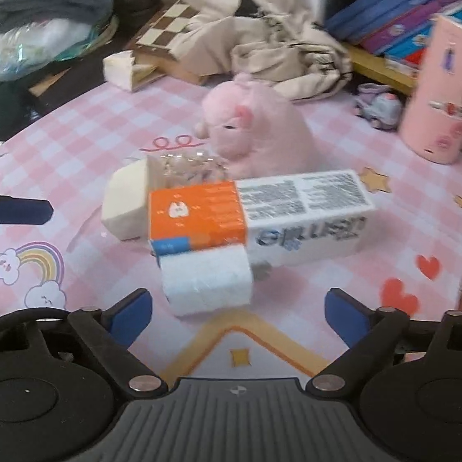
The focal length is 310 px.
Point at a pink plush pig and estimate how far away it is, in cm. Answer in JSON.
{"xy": [252, 127], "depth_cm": 20.5}
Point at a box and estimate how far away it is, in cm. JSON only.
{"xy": [303, 218], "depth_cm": 18.7}
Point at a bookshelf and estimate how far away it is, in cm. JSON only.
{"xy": [368, 65], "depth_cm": 37.7}
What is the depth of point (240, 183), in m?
0.203
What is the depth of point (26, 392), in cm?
4.2
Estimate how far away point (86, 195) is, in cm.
26.9
